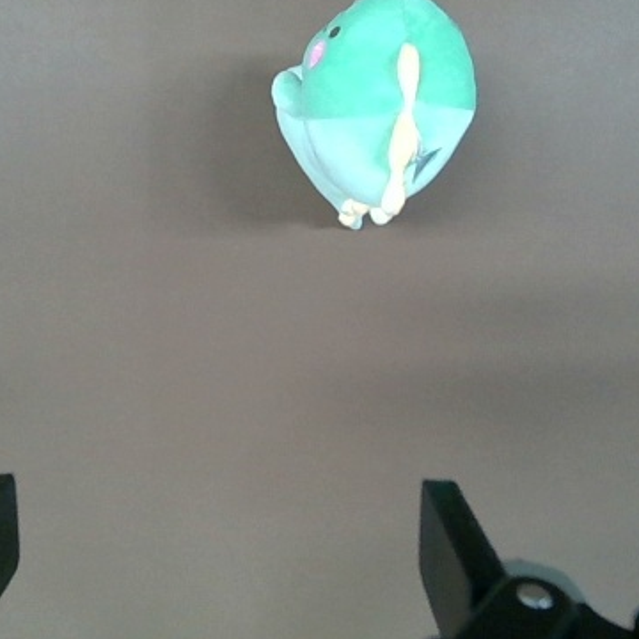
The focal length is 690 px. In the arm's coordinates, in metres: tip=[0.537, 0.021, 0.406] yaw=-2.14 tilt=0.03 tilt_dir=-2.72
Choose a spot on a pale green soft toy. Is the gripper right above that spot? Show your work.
Pale green soft toy: at (375, 105)
Where the gripper would land: (239, 252)
Gap right in the picture ≈ 0.079 m
Gap up in the picture ≈ 0.106 m
Picture right, in the arm's axes = (cos(yaw), sin(yaw)) = (cos(-2.14), sin(-2.14)) = (-0.539, -0.842)
Picture up, in the arm's axes = (-sin(yaw), cos(yaw)) = (0.842, -0.539)
Move = gap right × picture right + gap up × picture up = 0.079 × (-0.539, -0.842) + 0.106 × (0.842, -0.539) = (0.047, -0.124) m
New position = tip + move = (0.537, 0.021) + (0.047, -0.124) = (0.584, -0.103) m
Distance to move = √(0.047² + (-0.124)²) = 0.133 m
Lined up (within 0.02 m)? 0.133 ≥ 0.02, so no
